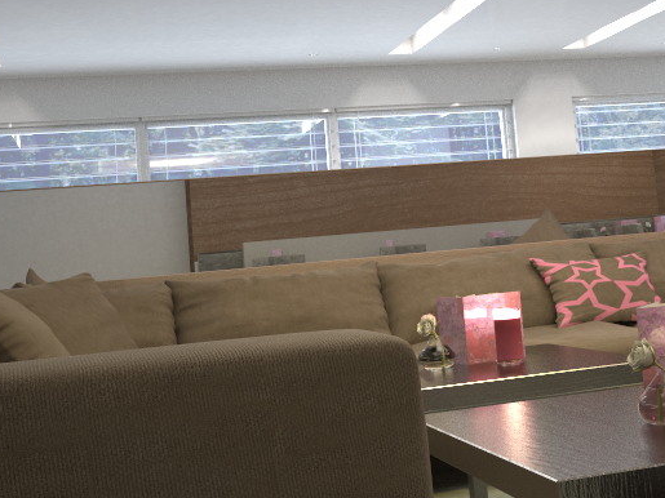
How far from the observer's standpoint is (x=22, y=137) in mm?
10340

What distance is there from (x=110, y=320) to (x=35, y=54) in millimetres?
6198

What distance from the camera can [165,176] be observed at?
34.7 feet

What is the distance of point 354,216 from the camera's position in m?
4.11

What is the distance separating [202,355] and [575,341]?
2686 millimetres

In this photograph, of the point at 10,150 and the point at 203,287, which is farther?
the point at 10,150

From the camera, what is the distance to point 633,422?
165 cm

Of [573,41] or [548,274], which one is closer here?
[548,274]

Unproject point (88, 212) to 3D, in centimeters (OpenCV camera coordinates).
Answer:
(-81, -13, 394)

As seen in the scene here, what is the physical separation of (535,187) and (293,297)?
3.56 feet

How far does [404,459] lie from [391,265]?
121 inches

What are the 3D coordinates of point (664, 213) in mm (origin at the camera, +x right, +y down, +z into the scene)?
(1285, -131, 4339)

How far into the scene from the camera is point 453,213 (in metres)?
4.18

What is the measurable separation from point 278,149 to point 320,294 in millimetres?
7117

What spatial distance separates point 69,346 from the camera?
3282 millimetres

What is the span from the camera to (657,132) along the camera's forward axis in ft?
37.8

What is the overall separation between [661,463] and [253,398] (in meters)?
0.69

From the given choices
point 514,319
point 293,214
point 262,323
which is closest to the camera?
point 514,319

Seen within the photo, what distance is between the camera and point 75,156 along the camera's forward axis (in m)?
10.4

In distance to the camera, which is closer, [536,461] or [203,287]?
[536,461]

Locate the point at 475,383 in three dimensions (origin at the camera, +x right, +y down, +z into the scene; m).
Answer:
(0.29, 0.27, 2.36)

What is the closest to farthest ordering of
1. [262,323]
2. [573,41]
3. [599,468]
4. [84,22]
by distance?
1. [599,468]
2. [262,323]
3. [84,22]
4. [573,41]

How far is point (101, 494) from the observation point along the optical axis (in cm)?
80
